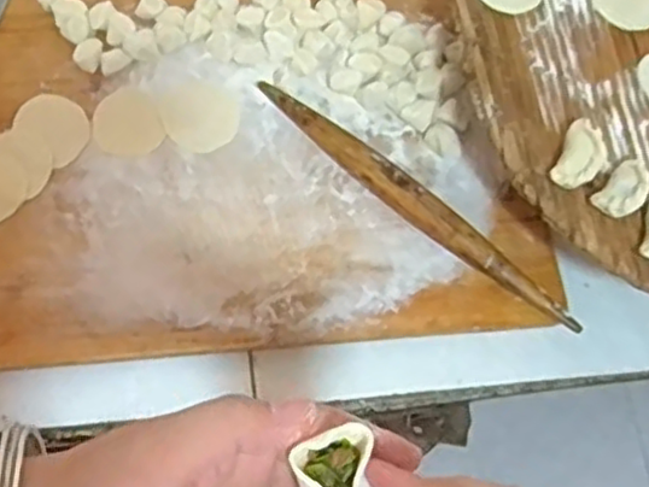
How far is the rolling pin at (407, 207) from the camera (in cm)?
66.6
